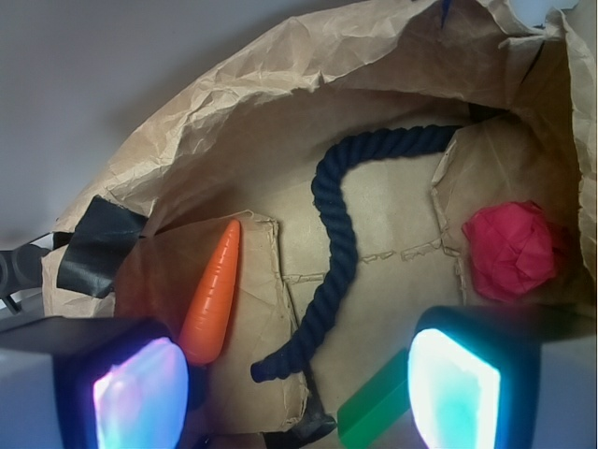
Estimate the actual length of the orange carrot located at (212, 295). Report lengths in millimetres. It comes to about 99 mm.
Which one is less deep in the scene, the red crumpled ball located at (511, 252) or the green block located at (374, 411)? The red crumpled ball is closer to the camera.
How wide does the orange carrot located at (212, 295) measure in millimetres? I'd put it at 26 mm.
